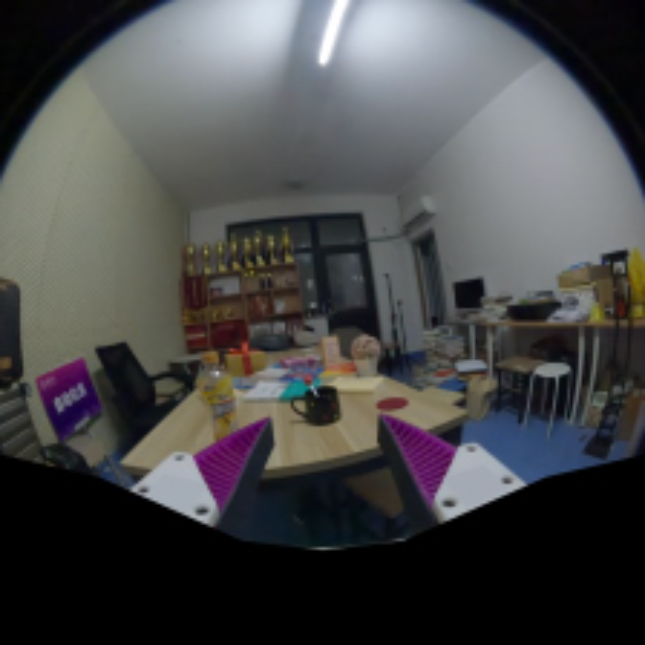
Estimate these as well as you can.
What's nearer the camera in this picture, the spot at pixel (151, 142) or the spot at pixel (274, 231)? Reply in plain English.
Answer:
Of the spot at pixel (151, 142) and the spot at pixel (274, 231), nearest the camera position is the spot at pixel (151, 142).
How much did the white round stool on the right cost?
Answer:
I can't tell the stool's price from the photo.
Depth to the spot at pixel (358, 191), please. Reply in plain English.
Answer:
The spot at pixel (358, 191) is at a depth of 3.94m.
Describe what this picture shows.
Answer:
A fisheye view of a cluttered room shows a gripper with purple-lined fingers in front of a wooden table holding a dark mug, a bottle and papers, with trophies on a shelf behind and a messy desk to the right.
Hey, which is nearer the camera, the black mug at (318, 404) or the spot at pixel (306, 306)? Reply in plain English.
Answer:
In this photo, of the black mug at (318, 404) and the spot at pixel (306, 306), the one closer to the camera is the black mug at (318, 404).
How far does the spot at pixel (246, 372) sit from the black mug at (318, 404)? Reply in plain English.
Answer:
The black mug at (318, 404) and the spot at pixel (246, 372) sit about 0.72m from each other.
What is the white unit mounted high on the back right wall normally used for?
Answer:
It looks like an air conditioner, which is normally used to cool or heat a room.
